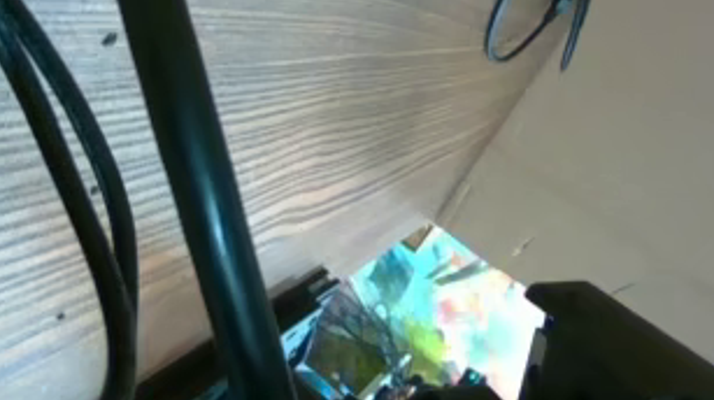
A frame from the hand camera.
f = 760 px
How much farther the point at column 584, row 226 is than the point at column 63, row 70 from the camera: 74.4 cm.
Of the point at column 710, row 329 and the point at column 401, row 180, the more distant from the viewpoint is the point at column 710, row 329.
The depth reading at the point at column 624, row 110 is 88.0 cm.
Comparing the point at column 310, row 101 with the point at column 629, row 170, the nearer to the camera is the point at column 310, row 101.
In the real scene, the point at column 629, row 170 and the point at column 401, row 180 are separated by 34.6 cm, point to point.
